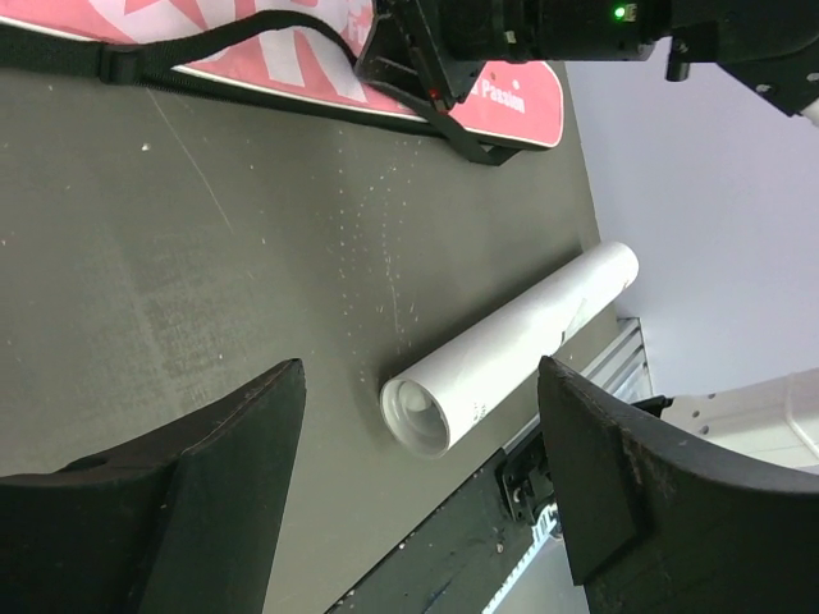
Give the horizontal offset in the image from the fingertips to the white tube seen at [448, 390].

Around 0.8 in to the right.

how far do the fingers have to go forward to get to the black strap seen at [123, 64]

The black strap seen at [123, 64]: 6.9 in.

how far forward must the claw go to be level with the white tube seen at [448, 390]

Close to 4.0 in.

gripper has to go left to reach the black strap seen at [123, 64]?

yes

